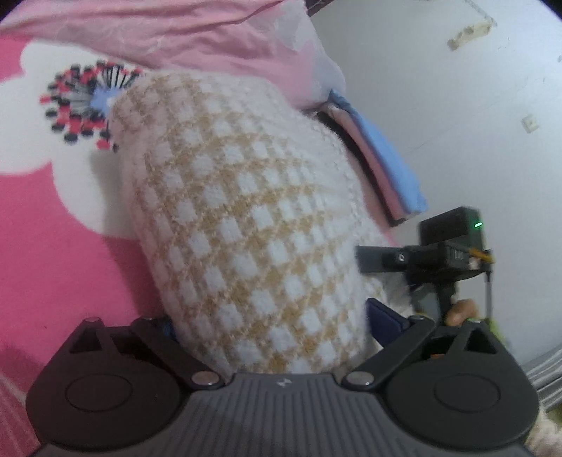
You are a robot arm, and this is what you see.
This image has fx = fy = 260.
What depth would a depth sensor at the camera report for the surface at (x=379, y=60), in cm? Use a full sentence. The surface at (x=379, y=60) is at a depth of 123.6 cm.
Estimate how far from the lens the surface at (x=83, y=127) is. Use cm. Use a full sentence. The surface at (x=83, y=127) lies at roughly 13.2 cm from the camera.
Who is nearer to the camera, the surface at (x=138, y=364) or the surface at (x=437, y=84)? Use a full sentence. Of the two, the surface at (x=138, y=364) and the surface at (x=437, y=84), the one nearest the camera is the surface at (x=138, y=364).
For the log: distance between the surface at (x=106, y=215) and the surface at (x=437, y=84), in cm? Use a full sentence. A straight line from the surface at (x=106, y=215) to the surface at (x=437, y=84) would be 157.6 cm long.
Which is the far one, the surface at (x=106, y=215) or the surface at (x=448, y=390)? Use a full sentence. Comparing the surface at (x=106, y=215) with the surface at (x=448, y=390), the object at greater depth is the surface at (x=106, y=215).
